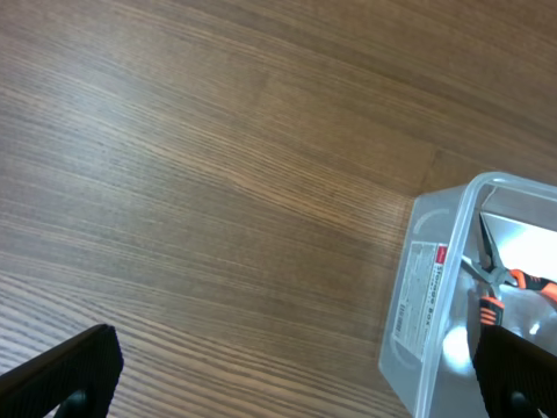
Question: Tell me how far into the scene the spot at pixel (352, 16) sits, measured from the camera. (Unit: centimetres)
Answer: The camera is 32.7 centimeters from the spot at pixel (352, 16).

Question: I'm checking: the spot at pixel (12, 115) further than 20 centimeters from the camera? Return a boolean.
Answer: true

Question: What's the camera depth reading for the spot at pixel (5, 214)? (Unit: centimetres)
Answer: Its depth is about 29.4 centimeters.

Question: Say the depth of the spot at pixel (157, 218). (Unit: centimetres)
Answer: The spot at pixel (157, 218) sits about 30.6 centimeters away.

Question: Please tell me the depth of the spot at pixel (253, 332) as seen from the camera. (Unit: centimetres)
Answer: 31.4 centimeters from the camera.

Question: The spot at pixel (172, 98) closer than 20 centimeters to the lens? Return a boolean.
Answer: false

